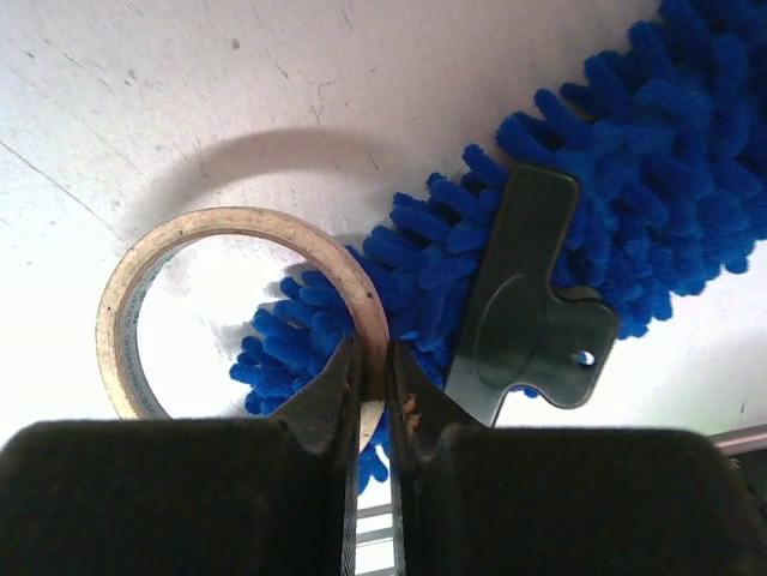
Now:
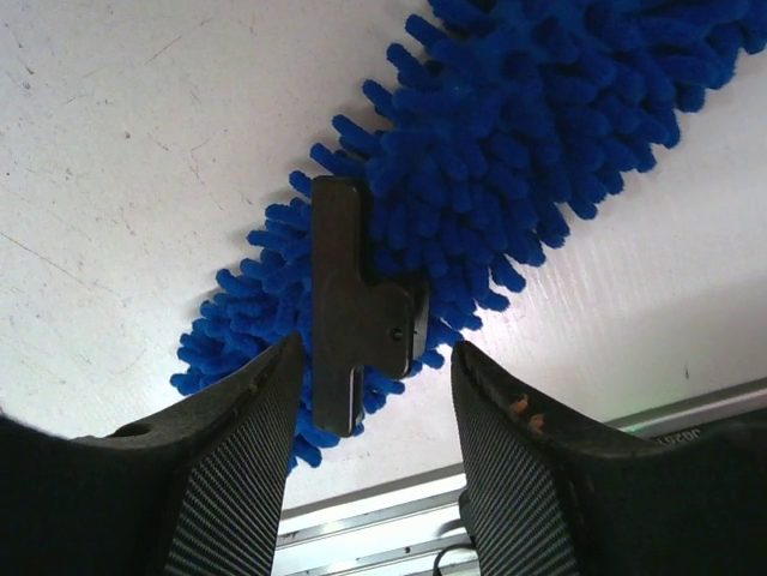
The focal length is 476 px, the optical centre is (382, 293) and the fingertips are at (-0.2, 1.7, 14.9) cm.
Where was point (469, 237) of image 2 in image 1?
[662, 260]
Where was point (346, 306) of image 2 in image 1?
[523, 318]
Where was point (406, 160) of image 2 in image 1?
[621, 159]
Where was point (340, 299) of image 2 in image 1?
[516, 308]
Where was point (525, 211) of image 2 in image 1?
[730, 245]
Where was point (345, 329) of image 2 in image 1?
[512, 343]
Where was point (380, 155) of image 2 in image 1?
[590, 146]
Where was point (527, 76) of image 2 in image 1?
out of view
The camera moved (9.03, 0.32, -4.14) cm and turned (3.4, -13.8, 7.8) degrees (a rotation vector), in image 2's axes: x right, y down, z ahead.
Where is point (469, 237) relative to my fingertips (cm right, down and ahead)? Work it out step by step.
In image 1: (662, 260)
Lens distortion: small
Corrected for the turn = (662, 260) rotated by (-3.4, 13.8, -7.8) degrees = (836, 231)
Shift in x = 836 - 469 = 367 px
Pixels from centre = 836 - 382 = 454 px
Depth = (focal length * move right - pixels from centre * move ahead) / shift = (476 * 9.03 - 454 * (-4.14)) / 367 = (4298.28 - (-1879.56)) / 367 = 6177.84 / 367 = 16.8 cm
Right of the camera = (x - centre x) * depth / focal length = (469 - 382) * 16.8 / 476 = 3.1 cm
Down from the camera = (y - centre y) * depth / focal length = (237 - 293) * 16.8 / 476 = -2.0 cm
From the fingertips = (right, down, depth) - fingertips = (3.1, -2.0, 16.8) - (-0.2, 1.7, 14.9) = (3.3, -3.7, 1.9) cm
Between the fingers? no
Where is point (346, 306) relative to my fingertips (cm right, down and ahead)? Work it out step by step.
In image 1: (523, 318)
Lens distortion: small
Corrected for the turn = (523, 318) rotated by (-3.4, 13.8, -7.8) degrees = (665, 321)
Shift in x = 665 - 346 = 319 px
Pixels from centre = 665 - 382 = 283 px
Depth = (focal length * move right - pixels from centre * move ahead) / shift = (476 * 9.03 - 283 * (-4.14)) / 319 = (4298.28 - (-1171.62)) / 319 = 5469.9 / 319 = 17.1 cm
Right of the camera = (x - centre x) * depth / focal length = (346 - 382) * 17.1 / 476 = -1.3 cm
Down from the camera = (y - centre y) * depth / focal length = (306 - 293) * 17.1 / 476 = 0.5 cm
From the fingertips = (right, down, depth) - fingertips = (-1.3, 0.5, 17.1) - (-0.2, 1.7, 14.9) = (-1.1, -1.2, 2.2) cm
Between the fingers? no
